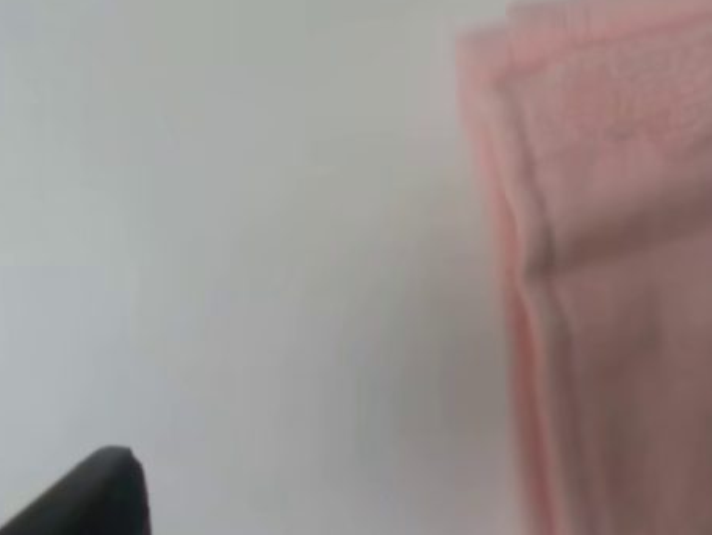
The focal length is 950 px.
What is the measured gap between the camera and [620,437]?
0.565 feet

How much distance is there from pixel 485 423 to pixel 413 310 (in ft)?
0.080

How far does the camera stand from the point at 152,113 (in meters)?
0.162

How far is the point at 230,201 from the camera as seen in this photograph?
0.164 meters

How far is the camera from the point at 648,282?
169mm

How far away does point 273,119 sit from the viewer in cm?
16.2

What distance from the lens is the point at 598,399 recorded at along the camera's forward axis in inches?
6.73

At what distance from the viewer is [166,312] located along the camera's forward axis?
0.543ft

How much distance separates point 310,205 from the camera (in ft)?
0.538

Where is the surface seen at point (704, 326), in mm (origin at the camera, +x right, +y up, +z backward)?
(64, -11, -170)

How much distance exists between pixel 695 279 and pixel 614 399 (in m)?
0.026

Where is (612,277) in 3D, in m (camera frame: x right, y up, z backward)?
(0.046, -0.002, -0.169)

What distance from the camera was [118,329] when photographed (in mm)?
166

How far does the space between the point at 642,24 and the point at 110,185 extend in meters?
0.096

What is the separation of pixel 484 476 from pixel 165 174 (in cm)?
7.8

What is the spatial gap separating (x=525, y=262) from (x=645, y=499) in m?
0.050

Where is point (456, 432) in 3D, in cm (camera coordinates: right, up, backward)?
(1.8, -3.0, -17.1)
